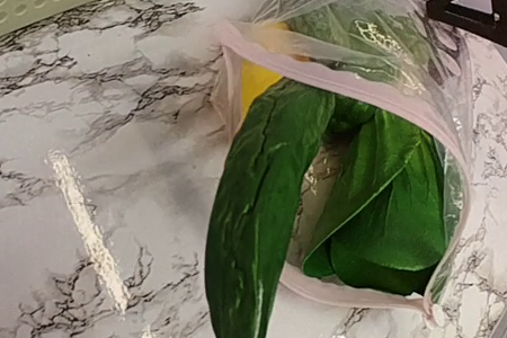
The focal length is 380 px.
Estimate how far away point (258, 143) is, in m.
0.110
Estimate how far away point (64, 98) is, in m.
0.224
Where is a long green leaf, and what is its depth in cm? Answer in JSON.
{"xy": [260, 214], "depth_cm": 9.8}
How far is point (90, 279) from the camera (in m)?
0.187
